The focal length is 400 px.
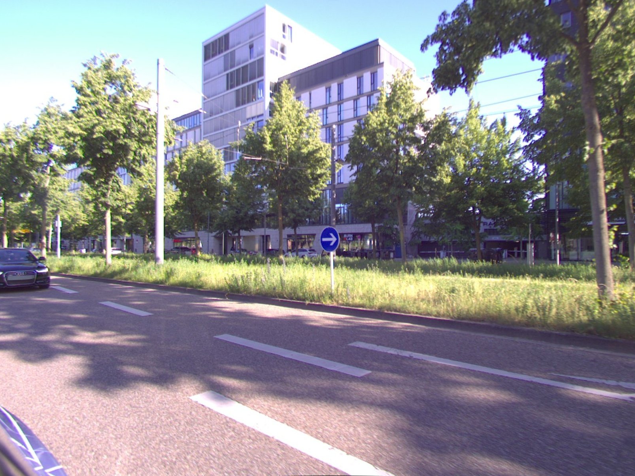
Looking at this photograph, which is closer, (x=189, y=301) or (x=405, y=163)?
(x=189, y=301)

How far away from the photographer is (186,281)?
42.3 ft

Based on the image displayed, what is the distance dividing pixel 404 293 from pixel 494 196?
24436mm

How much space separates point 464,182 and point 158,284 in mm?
26130

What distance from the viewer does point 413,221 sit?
2226 inches

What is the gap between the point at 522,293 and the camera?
706 cm

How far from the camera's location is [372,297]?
8.65 m

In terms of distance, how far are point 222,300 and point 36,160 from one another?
22.0 meters

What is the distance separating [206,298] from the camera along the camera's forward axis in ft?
36.3

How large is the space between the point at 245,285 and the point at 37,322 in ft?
14.7

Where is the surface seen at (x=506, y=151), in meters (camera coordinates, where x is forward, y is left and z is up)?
(27.53, -13.43, 5.96)

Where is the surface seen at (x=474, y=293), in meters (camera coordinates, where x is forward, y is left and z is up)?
(7.34, -2.97, -1.02)

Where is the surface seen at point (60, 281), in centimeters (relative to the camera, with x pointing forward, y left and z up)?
(1865, 1168, -195)

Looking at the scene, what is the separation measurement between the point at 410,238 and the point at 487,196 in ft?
93.1

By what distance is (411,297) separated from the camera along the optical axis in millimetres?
8608

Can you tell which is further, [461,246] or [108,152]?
[461,246]

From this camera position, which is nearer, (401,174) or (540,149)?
(540,149)

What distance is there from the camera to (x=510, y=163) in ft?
94.0

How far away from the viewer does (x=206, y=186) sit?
109ft

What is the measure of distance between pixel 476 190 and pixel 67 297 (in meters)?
23.6

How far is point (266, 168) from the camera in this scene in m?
29.8

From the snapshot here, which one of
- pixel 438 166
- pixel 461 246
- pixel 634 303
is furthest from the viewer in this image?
pixel 461 246

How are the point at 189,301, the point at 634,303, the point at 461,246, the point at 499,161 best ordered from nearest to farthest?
the point at 634,303 < the point at 189,301 < the point at 499,161 < the point at 461,246
